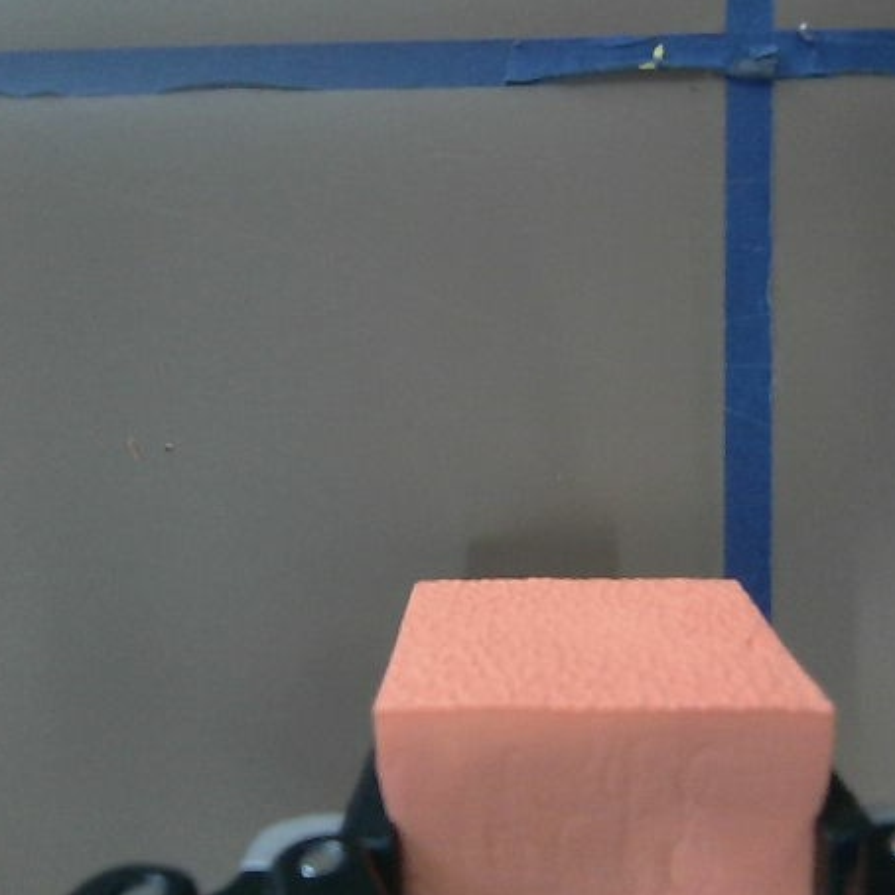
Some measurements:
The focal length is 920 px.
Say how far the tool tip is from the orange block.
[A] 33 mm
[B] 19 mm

A

